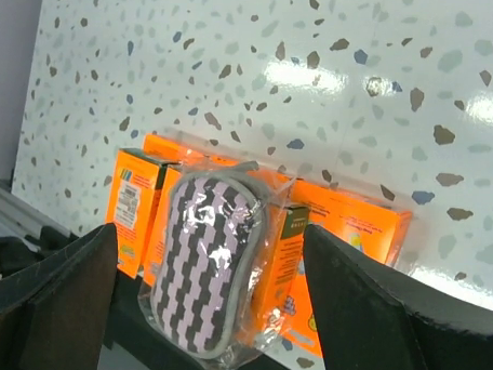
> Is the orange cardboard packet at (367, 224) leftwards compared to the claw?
No.
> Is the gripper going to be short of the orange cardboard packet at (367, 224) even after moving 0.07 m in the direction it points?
Yes.
